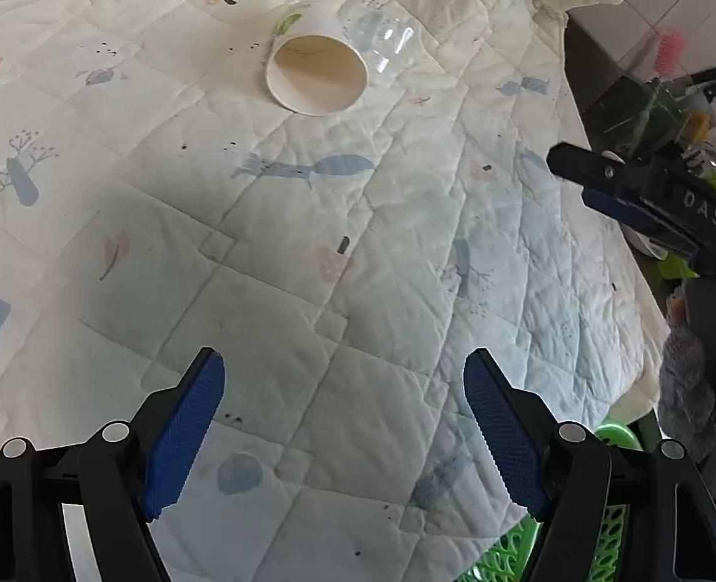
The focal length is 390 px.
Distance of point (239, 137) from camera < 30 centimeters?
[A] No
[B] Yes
B

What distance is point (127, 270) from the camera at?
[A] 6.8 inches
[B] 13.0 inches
A

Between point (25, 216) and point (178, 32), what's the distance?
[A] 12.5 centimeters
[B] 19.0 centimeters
B

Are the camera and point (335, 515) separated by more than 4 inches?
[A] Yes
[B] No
A

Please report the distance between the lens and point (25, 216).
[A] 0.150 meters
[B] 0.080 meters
A

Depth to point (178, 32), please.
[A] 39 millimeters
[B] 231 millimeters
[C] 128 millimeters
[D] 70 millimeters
B

